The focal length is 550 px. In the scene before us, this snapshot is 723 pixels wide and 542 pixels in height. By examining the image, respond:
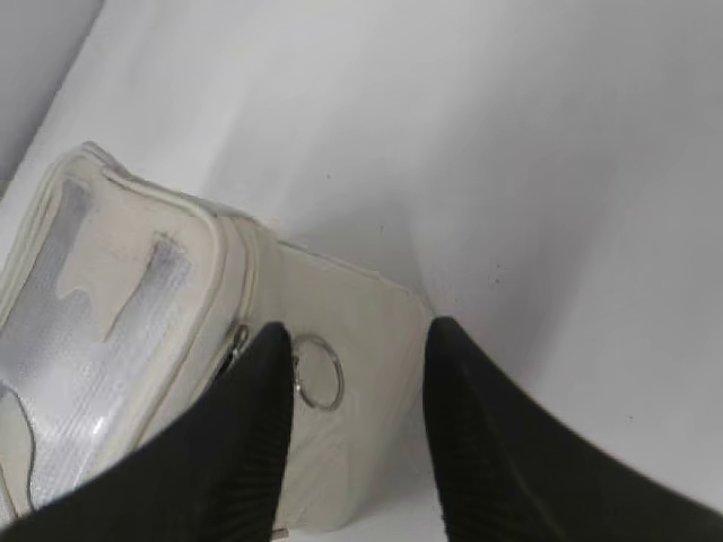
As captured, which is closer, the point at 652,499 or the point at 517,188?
the point at 652,499

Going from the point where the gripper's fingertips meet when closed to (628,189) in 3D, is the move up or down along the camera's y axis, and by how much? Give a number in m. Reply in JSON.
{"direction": "up", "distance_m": 0.049}

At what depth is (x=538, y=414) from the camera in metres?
0.08

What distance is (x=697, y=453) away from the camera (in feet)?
0.60

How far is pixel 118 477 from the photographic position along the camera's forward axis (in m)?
0.07

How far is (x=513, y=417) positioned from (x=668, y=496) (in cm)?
2.3

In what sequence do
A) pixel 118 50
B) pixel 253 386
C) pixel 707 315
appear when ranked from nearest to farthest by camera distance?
pixel 253 386, pixel 707 315, pixel 118 50

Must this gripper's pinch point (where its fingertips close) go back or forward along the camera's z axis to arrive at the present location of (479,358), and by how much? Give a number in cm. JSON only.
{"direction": "back", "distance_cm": 2.2}

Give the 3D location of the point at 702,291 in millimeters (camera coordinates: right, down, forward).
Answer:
(117, 14, 194)

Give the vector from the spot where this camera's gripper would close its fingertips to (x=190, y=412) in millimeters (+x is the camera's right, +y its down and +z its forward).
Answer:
(-25, -1, -38)

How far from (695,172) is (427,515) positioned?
0.551ft

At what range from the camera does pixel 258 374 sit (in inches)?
3.69

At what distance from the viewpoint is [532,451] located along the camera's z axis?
0.236ft

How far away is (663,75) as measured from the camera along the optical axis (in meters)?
0.22

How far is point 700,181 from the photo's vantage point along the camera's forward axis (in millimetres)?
204

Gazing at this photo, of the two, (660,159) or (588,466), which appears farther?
(660,159)

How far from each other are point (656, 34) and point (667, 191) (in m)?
0.07

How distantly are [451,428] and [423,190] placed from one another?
0.619ft

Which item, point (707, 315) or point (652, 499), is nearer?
point (652, 499)

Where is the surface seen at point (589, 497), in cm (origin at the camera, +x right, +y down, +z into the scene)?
(2.5, 2.7, 6.1)

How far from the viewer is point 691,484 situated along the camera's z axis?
7.08 inches

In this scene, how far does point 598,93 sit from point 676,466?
0.481ft

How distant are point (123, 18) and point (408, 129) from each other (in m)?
0.40

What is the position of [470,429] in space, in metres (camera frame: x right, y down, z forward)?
(0.016, 0.026, 0.082)

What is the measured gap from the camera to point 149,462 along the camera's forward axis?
71mm

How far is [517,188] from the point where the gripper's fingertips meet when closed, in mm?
150

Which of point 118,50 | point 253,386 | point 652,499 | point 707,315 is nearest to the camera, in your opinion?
point 652,499
